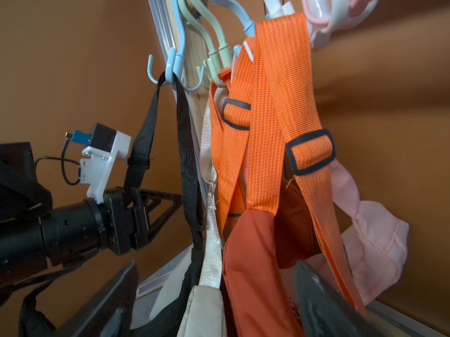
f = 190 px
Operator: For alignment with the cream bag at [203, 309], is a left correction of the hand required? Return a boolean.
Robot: true
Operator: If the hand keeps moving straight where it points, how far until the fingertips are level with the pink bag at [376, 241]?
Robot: 11.6 cm
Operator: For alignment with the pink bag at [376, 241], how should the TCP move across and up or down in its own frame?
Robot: right 20.5 cm and down 10.5 cm
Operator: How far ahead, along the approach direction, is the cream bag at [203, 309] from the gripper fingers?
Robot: 8.7 cm
